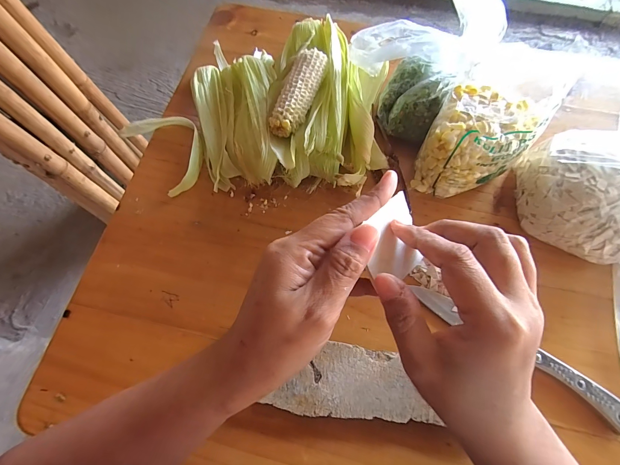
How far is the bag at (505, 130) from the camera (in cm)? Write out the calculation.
Opposite edges: (538, 49), (439, 197)
Real size ≈ 18.1 cm
Size in the image = √((538 - 439)² + (197 - 49)²) = 178 px
Focal length ≈ 300 px
Depth = focal length · real size / size in the image = 300 · 18.1 / 178 = 30.5 cm
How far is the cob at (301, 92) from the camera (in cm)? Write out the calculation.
Opposite edges: (317, 49), (278, 137)
Real size ≈ 10.4 cm
Size in the image = √((317 - 278)² + (137 - 49)²) = 96 px
Depth = focal length · real size / size in the image = 300 · 10.4 / 96 = 32.5 cm
